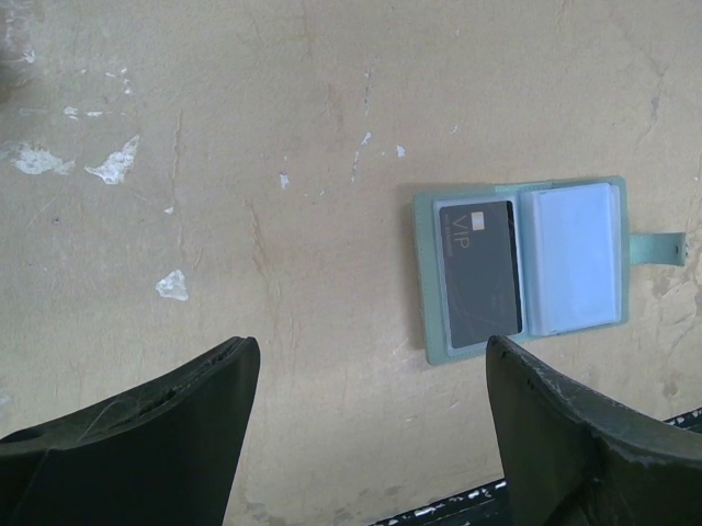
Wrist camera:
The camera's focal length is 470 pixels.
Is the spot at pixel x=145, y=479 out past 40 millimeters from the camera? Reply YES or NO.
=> YES.
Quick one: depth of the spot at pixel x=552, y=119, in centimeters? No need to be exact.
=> 30 centimeters.
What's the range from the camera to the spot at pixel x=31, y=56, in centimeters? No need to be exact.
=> 25 centimeters.
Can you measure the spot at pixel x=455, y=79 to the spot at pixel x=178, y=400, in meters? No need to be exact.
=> 0.25 meters.
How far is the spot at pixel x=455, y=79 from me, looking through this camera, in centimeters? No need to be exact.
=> 28 centimeters.
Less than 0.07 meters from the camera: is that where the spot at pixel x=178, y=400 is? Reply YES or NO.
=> NO.
